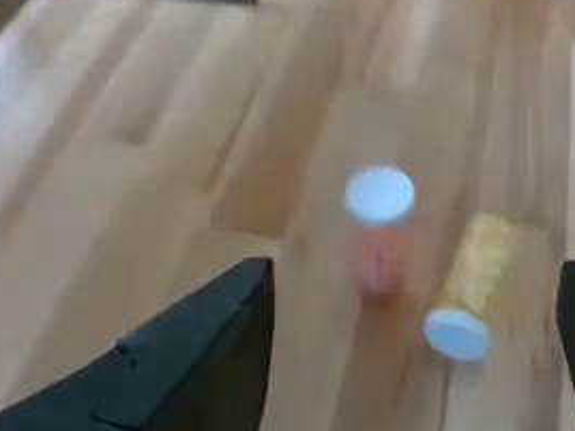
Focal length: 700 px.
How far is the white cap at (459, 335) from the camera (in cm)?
28.6
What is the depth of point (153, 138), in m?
0.373
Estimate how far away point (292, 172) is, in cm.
35.6
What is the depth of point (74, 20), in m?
0.443
